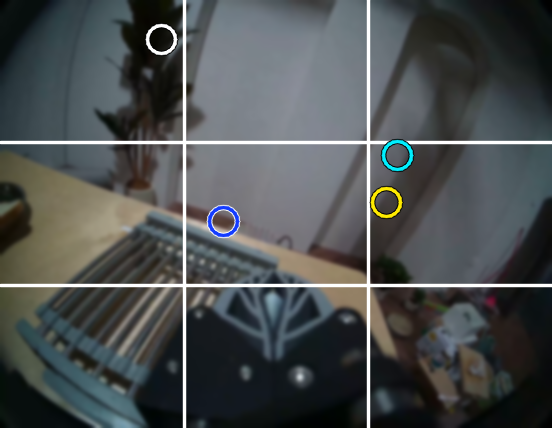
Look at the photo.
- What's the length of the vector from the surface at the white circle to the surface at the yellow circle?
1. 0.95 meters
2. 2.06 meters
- 2
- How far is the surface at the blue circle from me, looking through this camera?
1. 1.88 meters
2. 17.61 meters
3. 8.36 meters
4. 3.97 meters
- 1
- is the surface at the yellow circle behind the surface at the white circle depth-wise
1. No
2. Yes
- 2
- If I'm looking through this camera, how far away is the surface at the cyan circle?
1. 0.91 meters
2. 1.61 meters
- 2
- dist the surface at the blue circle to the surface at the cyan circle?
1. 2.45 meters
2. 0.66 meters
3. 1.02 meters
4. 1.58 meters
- 4
